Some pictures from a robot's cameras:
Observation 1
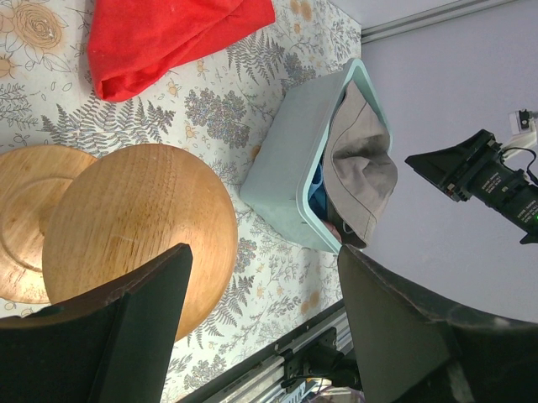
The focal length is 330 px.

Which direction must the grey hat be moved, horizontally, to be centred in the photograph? left
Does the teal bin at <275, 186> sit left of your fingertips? no
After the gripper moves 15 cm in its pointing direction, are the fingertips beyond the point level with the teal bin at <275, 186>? no
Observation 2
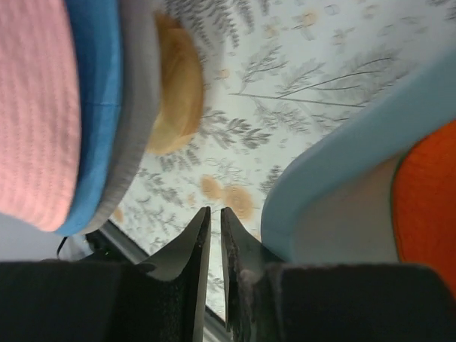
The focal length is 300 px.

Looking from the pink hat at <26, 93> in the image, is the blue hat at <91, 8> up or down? up
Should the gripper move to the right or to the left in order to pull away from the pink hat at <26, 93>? right
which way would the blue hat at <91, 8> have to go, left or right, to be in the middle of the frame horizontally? right
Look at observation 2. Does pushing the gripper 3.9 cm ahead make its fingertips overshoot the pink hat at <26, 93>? no
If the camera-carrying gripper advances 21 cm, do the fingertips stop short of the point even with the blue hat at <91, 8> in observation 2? no
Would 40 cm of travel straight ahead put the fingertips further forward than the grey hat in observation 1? yes
